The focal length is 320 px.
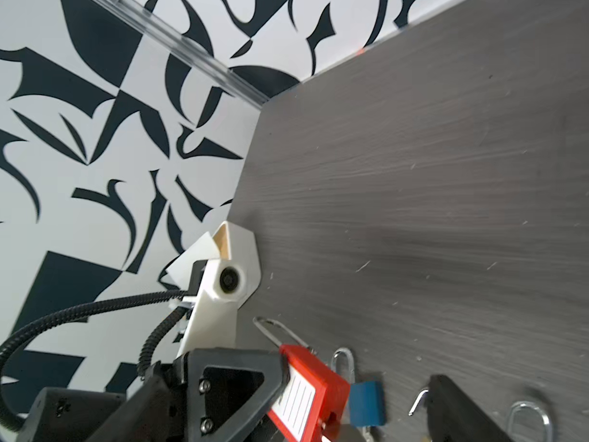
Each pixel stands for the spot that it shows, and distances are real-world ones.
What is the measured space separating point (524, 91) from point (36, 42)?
30.58 inches

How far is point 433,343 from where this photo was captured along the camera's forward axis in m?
0.294

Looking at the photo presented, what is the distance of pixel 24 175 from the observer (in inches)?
23.11

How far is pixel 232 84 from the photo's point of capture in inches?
31.25

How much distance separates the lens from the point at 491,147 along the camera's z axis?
12.14 inches

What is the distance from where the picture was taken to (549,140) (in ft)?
0.887

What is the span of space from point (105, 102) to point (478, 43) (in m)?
0.669

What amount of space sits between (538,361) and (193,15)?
0.745 meters

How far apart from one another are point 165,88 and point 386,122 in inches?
20.94

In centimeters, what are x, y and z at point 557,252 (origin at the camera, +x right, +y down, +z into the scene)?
(19.9, 2.2, 24.3)

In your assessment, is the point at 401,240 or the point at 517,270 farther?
the point at 401,240

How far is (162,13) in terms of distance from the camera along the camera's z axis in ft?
2.190

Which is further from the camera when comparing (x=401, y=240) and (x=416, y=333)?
(x=401, y=240)

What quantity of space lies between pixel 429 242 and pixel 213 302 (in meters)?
0.216

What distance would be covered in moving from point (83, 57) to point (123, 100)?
0.321 ft

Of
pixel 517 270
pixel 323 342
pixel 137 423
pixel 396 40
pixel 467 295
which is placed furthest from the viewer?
pixel 396 40

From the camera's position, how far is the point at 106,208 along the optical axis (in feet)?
2.182

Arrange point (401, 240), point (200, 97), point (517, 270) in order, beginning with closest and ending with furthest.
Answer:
point (517, 270)
point (401, 240)
point (200, 97)

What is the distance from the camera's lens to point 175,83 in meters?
0.739

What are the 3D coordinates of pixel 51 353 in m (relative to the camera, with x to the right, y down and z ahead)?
(-0.454, 0.230, 0.619)

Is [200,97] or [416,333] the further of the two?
[200,97]

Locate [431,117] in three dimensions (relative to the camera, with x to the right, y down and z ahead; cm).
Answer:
(16.2, -11.5, 37.7)

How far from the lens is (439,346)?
0.948 feet
